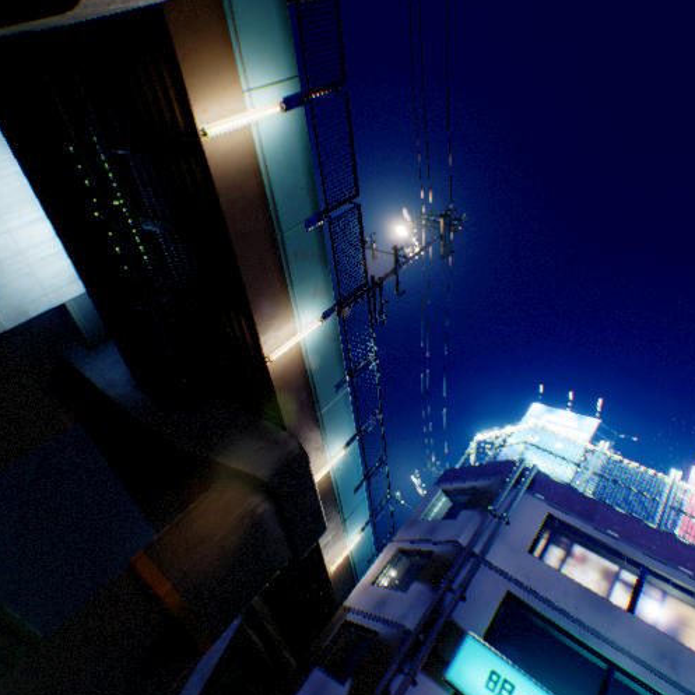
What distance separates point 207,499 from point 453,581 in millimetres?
7667

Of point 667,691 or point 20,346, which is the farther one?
point 20,346

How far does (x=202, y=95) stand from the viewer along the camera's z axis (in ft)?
23.9

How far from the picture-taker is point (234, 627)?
128 feet

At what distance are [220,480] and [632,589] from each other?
11.8 m

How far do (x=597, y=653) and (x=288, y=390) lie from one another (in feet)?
34.0

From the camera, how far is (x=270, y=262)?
9.69 meters

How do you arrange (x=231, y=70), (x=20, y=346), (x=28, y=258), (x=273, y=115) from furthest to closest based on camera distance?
(x=20, y=346) > (x=28, y=258) > (x=273, y=115) > (x=231, y=70)

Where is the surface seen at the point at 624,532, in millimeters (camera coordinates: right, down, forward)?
(8417, 5613, 14204)

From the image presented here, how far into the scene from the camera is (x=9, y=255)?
1315cm

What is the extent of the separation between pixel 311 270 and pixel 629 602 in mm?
12484

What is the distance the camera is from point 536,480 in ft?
52.2

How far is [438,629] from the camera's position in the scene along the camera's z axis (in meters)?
12.3

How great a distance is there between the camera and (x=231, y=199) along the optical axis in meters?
8.39

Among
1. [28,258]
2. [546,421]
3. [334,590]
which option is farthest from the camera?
[546,421]

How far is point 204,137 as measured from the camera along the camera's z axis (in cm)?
751

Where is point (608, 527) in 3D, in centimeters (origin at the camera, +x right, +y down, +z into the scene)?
(804, 555, 1435)

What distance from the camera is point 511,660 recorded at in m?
12.5

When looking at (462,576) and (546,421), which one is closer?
(462,576)

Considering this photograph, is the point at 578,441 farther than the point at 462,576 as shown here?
Yes

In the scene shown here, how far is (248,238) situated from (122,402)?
790 centimetres

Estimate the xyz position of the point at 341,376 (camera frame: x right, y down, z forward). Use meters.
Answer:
(-0.20, 0.85, 13.29)

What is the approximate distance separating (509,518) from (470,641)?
4005 mm
